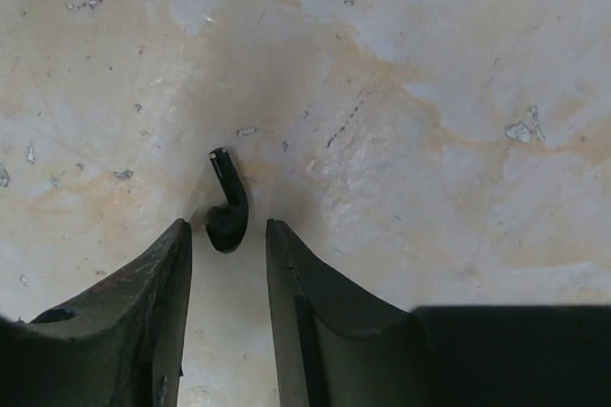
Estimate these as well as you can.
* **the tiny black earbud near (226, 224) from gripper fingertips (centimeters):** 0.2
